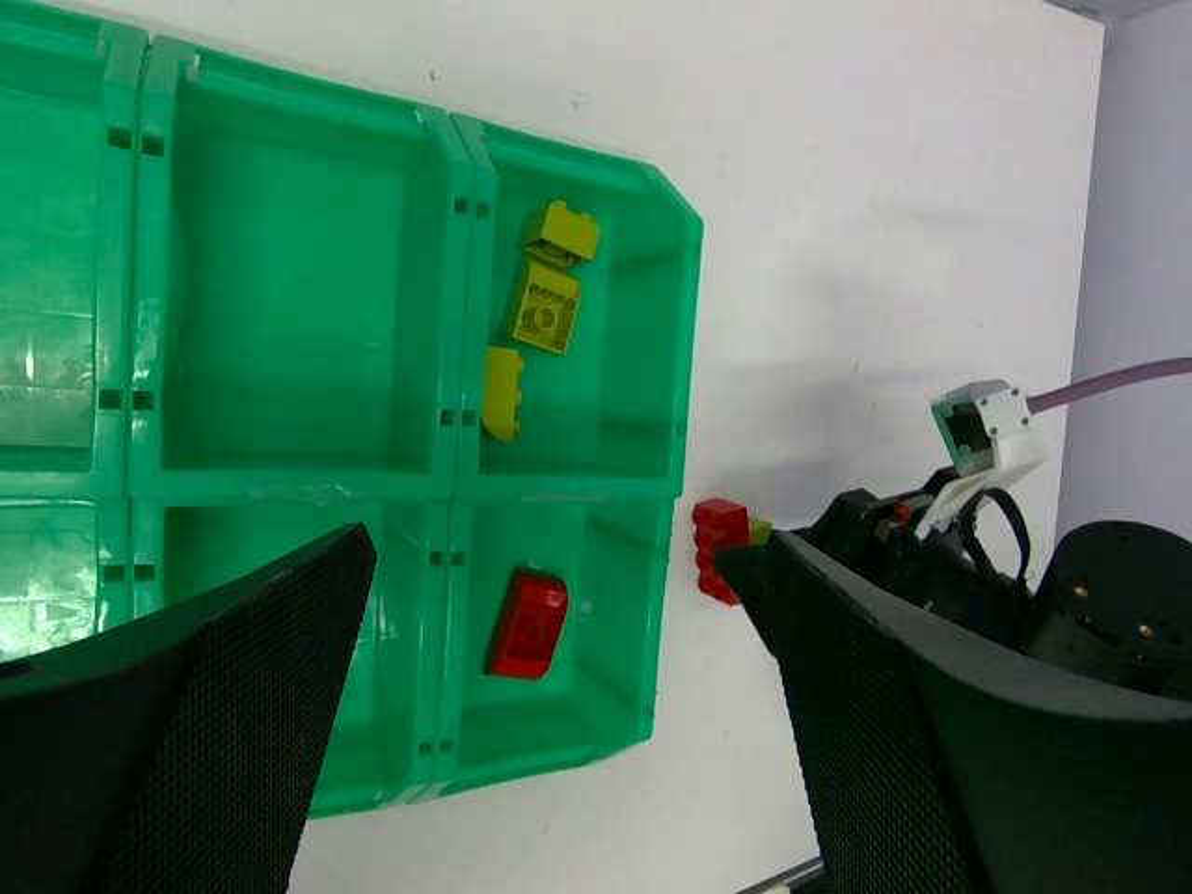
Input: Considering only width, is the red lego at (524, 647) narrow enough to pass between fingers opened to 86 mm?
[A] No
[B] Yes
Output: B
Input: The yellow-green lego at (561, 237) wider than 20 mm?
[A] Yes
[B] No
Output: A
Input: If the yellow-green lego at (561, 237) were slid to the red lego at (524, 647), which way would it move in the image, down or up?
[A] down
[B] up
Output: A
